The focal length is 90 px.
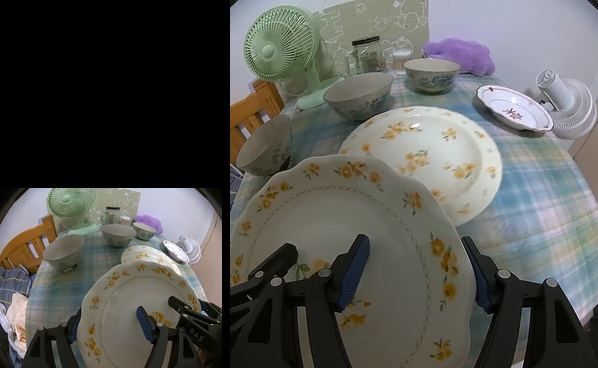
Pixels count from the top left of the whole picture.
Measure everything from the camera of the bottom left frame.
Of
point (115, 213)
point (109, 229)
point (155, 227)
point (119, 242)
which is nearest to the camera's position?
point (119, 242)

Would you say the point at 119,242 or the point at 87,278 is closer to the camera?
the point at 87,278

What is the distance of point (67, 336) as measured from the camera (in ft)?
0.20

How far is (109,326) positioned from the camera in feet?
0.34

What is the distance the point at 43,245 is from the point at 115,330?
2.403ft

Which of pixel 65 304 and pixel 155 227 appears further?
pixel 155 227

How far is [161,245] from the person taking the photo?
14.71 inches

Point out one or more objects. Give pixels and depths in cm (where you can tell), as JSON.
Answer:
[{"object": "green fan", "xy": [72, 203]}, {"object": "table", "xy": [62, 284], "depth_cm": 19.9}]

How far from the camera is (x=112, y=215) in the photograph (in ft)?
1.07

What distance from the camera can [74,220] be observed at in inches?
15.65

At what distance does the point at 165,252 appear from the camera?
0.33 m

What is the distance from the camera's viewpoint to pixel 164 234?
1.849ft

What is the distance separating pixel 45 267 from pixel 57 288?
11.8cm

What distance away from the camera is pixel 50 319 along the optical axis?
147mm

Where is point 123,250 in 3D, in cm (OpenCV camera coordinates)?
(4.5, -12.7, 29.6)

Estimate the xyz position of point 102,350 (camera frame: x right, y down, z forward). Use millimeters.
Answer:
(-12, 82, 83)

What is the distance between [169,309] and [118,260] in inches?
7.92

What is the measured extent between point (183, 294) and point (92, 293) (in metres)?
0.17
